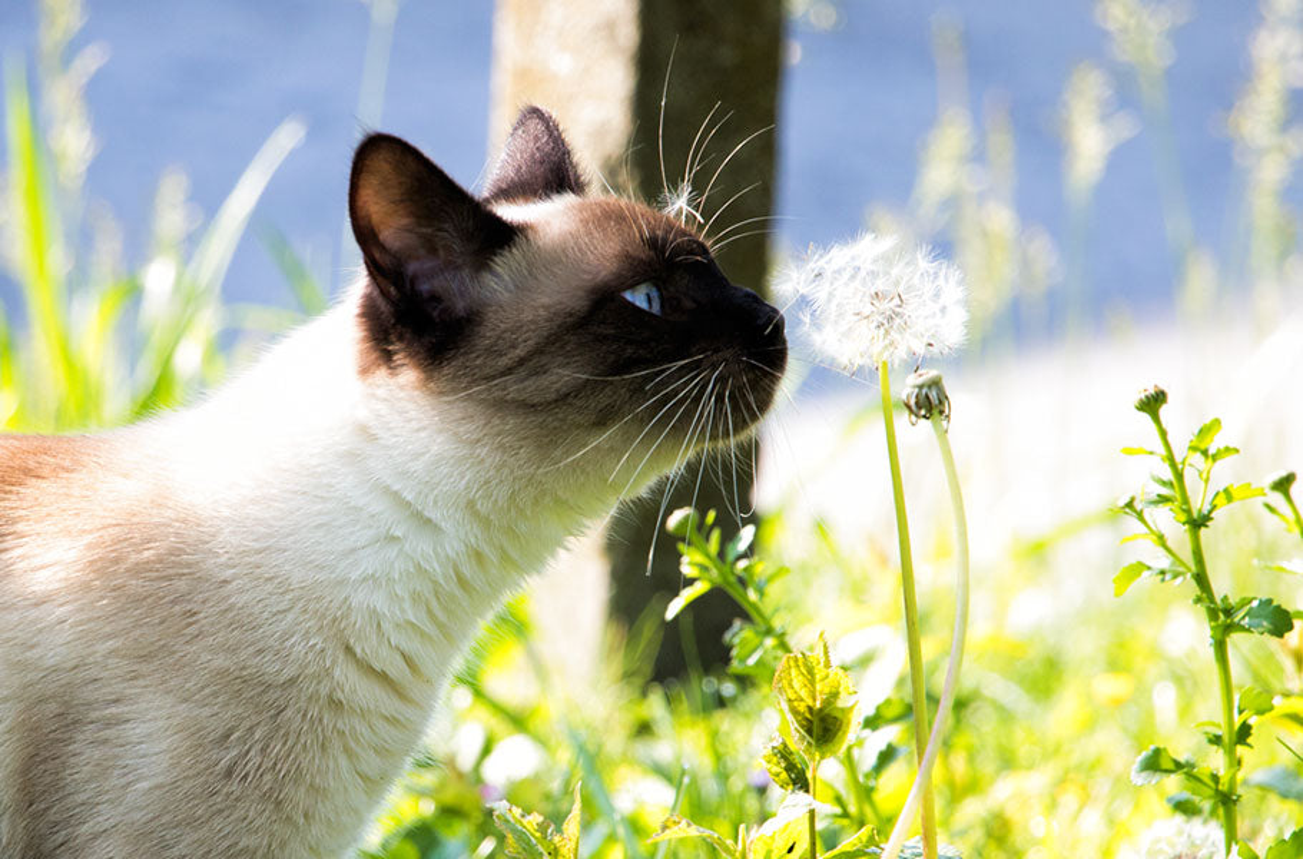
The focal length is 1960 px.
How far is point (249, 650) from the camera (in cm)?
53.1
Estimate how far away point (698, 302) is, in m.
0.570
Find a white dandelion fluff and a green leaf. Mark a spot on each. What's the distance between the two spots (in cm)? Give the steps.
White dandelion fluff: pixel (879, 301), depth ≈ 46.3 cm
Green leaf: pixel (815, 702), depth ≈ 46.1 cm
Offset in the image plane ≈ 9.6 cm
Depth offset = 46.3 - 46.1 = 0.2 cm
Straight-line distance = √(offset in the image plane² + depth offset²) = √(9.6² + 0.2²) = 9.6 cm
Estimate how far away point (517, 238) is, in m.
0.581
